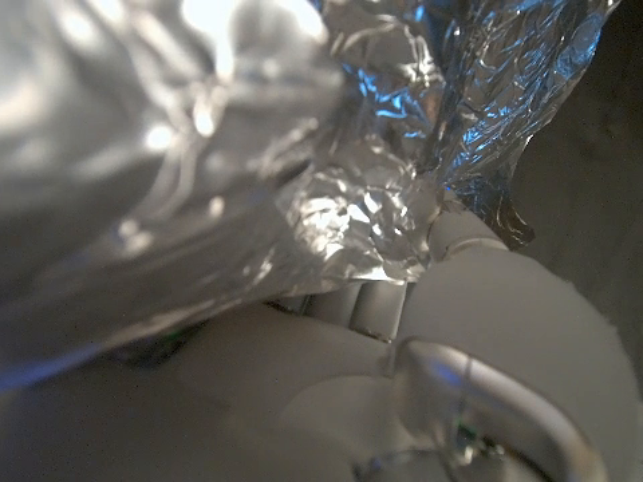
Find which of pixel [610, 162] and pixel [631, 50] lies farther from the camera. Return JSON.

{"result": "pixel [610, 162]"}

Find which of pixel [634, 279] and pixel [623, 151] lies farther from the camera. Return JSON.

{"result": "pixel [634, 279]"}

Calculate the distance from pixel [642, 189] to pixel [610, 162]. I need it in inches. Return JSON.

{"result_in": 2.4}

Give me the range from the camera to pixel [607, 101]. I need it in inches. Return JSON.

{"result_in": 13.1}

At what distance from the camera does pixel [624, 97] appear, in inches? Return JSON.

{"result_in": 12.9}

